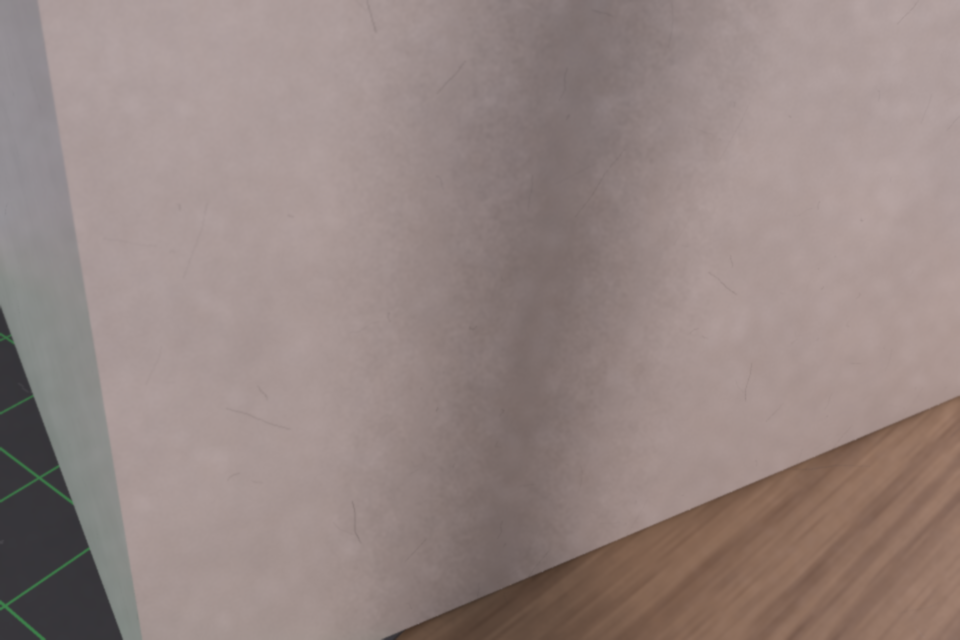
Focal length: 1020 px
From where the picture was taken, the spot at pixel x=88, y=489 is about 29.3 cm away.
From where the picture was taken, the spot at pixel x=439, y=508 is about 29.8 cm away.
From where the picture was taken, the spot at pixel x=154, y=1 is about 17.7 cm away.
